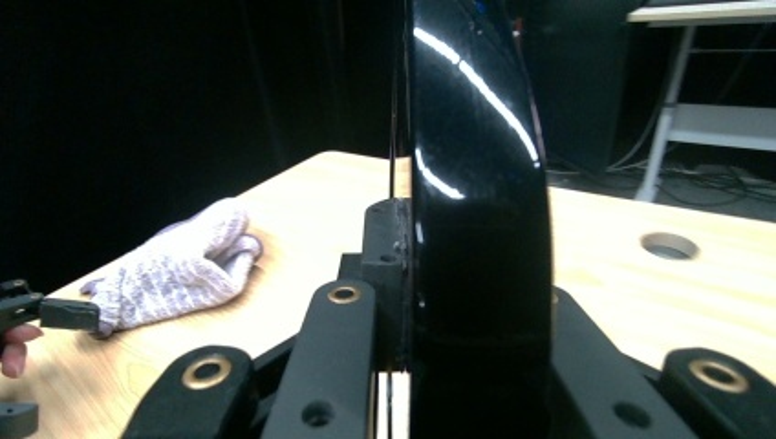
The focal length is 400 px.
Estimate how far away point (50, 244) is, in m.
0.952
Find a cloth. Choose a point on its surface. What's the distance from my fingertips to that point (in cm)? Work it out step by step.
Where the fingertips would meet: at (418, 250), depth ≈ 11.2 cm
Cloth: at (182, 275), depth ≈ 36.4 cm
Ahead = object depth - fingertip depth = 36.4 - 11.2 = 25.2 cm
Right of the fingertips ≈ -19.7 cm
Down from the fingertips ≈ 4.2 cm
Total distance = √(ahead² + right² + down²) = √(25.2² + (-19.7)² + 4.2²) = 32.3 cm
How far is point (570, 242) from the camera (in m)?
0.415
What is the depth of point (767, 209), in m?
1.441
